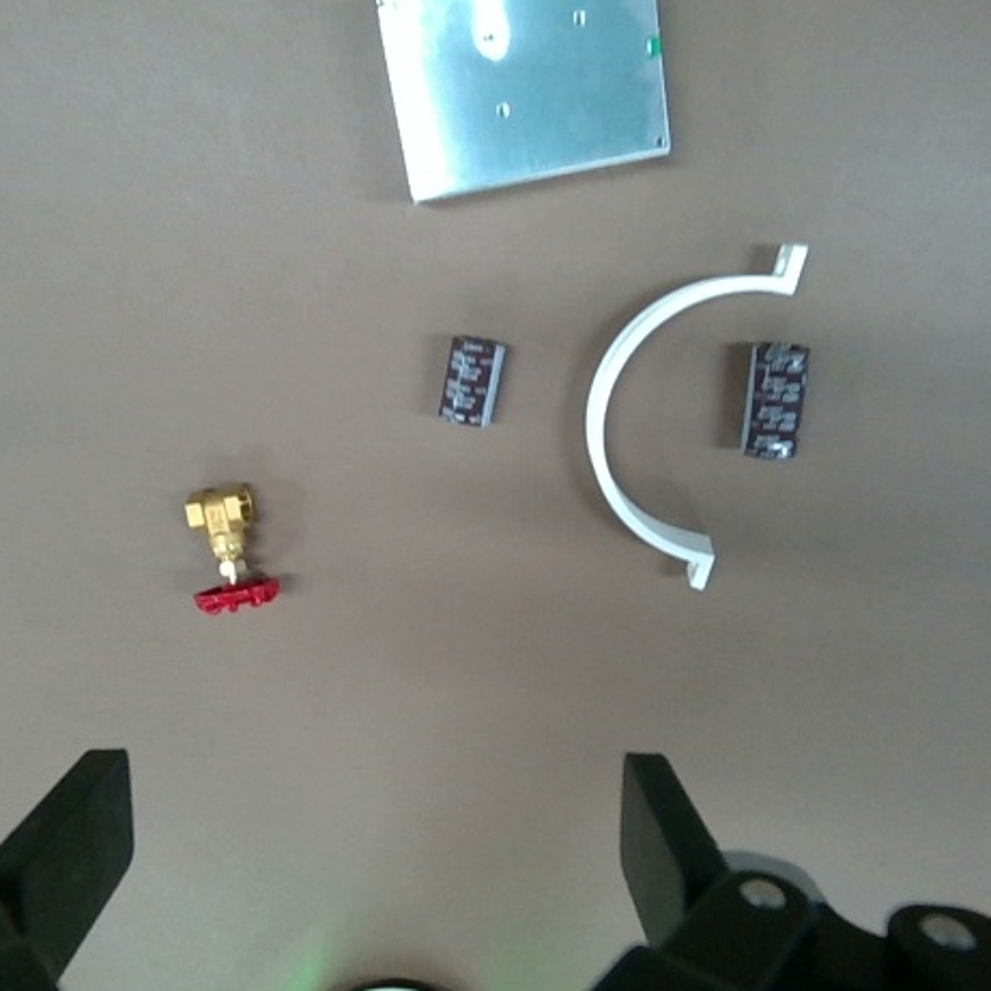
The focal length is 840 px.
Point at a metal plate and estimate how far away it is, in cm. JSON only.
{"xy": [523, 61], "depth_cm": 39.8}
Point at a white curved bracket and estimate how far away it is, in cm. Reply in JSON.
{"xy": [686, 544], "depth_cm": 48.9}
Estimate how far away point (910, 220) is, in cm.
44.6
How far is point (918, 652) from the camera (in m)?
0.53
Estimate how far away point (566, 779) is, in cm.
56.9
